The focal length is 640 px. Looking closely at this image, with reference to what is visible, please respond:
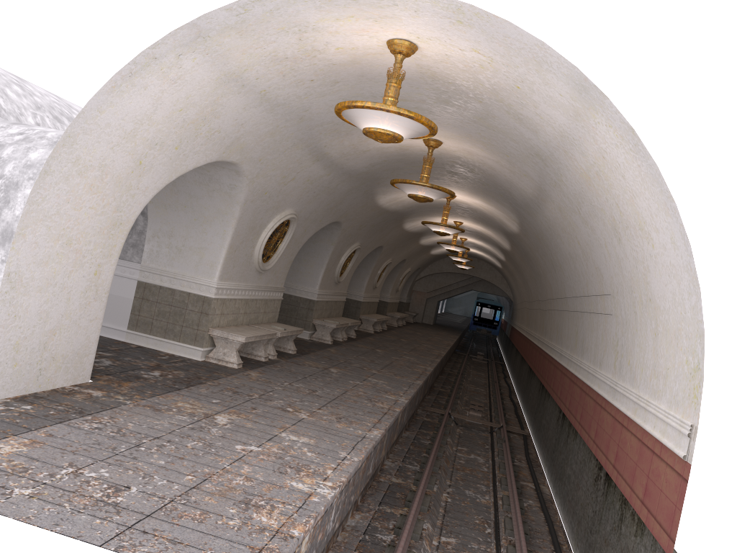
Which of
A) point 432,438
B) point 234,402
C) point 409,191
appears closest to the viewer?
point 234,402

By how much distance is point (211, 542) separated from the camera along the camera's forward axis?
3843 mm

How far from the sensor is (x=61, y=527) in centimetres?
363

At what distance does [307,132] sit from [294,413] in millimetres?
3724

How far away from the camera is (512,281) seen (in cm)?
2806

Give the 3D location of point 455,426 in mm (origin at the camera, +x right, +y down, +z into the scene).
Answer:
(1981, 3399, 14458)

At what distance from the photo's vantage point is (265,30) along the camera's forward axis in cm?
574

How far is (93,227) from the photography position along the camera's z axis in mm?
6426

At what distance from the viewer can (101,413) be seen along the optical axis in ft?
19.5

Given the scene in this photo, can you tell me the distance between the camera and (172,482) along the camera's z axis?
4.66m

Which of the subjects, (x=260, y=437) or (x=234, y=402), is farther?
(x=234, y=402)

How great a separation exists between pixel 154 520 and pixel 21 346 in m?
2.77

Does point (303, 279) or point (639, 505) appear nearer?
point (639, 505)

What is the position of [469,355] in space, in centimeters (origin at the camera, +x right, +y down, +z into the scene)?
(513, 399, 3235)

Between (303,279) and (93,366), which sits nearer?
(93,366)

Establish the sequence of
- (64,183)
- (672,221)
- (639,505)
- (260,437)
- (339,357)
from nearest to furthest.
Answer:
(672,221) < (639,505) < (64,183) < (260,437) < (339,357)

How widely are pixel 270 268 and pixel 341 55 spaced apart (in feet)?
18.5

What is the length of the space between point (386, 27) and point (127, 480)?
4.32 metres

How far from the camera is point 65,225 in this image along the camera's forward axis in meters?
6.00

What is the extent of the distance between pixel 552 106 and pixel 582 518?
16.6 ft

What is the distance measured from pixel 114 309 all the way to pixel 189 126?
437cm

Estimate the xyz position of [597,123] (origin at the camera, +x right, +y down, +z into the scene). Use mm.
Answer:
(1855, -1241, 5181)

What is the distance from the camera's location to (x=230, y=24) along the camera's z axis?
5.47 metres
